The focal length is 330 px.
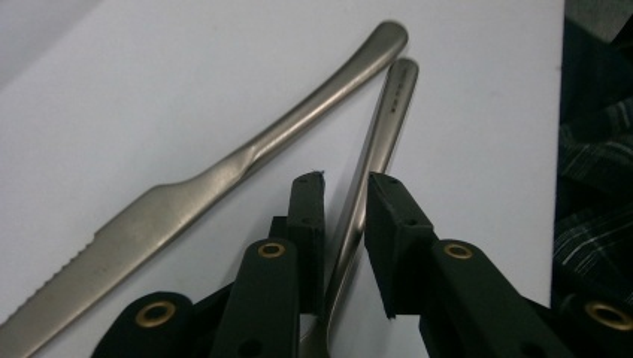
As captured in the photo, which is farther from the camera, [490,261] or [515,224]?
[515,224]

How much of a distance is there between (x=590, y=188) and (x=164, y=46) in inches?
11.26

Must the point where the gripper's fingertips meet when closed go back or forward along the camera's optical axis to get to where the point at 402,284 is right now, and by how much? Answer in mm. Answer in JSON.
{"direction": "back", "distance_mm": 37}

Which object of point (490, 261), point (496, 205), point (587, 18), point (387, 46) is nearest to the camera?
point (490, 261)

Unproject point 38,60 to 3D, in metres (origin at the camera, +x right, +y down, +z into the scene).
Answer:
(-0.126, -0.054, 0.146)

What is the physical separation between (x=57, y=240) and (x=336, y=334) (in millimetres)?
101

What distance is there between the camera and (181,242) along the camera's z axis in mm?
114

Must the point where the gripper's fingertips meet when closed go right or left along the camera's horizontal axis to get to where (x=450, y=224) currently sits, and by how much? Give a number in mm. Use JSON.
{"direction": "right", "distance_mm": 42}

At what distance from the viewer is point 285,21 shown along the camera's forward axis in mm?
168

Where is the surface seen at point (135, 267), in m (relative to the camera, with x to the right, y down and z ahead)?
(-0.061, 0.030, 0.109)

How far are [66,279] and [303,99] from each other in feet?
0.361

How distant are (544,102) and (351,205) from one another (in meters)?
0.115

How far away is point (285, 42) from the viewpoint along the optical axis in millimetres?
161

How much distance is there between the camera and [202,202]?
120 millimetres

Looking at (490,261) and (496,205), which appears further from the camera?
(496,205)

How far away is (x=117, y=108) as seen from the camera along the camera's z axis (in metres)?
0.138

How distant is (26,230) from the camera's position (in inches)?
4.43

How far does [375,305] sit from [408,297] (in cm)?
3.6

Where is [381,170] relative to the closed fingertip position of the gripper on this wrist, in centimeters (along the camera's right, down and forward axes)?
(1.7, -1.1, 1.9)

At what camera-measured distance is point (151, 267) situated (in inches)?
4.32

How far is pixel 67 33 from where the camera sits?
0.154 m

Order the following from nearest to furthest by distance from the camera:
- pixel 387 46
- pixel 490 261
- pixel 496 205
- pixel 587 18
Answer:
pixel 490 261
pixel 496 205
pixel 387 46
pixel 587 18

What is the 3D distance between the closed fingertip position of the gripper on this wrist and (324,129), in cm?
4.0

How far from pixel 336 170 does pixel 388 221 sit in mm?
55

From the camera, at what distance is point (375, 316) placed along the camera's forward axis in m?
0.108

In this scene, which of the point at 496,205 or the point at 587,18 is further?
the point at 587,18

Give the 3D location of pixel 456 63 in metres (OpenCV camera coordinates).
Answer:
(0.071, -0.059, 0.164)
